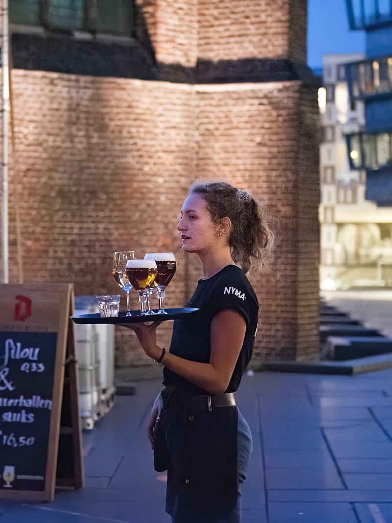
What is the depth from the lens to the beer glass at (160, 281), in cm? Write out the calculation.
Edge pixels: (145, 254), (161, 309)
True size across the line of sight: about 18.8 cm
Size in pixels = sqrt((161 - 145)^2 + (309 - 254)^2) = 57 px
Focal length: about 930 px
Depth = focal length * true size / size in pixels = 930 * 18.8 / 57 = 306.7 cm
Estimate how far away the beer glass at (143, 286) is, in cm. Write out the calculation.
Edge pixels: (142, 259), (142, 313)
True size across the line of sight: about 17.4 cm
Size in pixels = 313 - 259 = 54 px
Depth = focal length * true size / size in pixels = 930 * 17.4 / 54 = 299.7 cm
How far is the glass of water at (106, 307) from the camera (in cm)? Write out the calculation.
Edge pixels: (95, 297), (120, 297)
True size across the line of sight: about 7.5 cm
Size in pixels = 120 - 95 = 25 px
Depth = focal length * true size / size in pixels = 930 * 7.5 / 25 = 279.0 cm
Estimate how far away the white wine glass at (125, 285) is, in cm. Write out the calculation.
Edge pixels: (132, 251), (127, 313)
True size across the line of sight: about 21.3 cm
Size in pixels = sqrt((132 - 127)^2 + (313 - 251)^2) = 62 px
Depth = focal length * true size / size in pixels = 930 * 21.3 / 62 = 319.5 cm
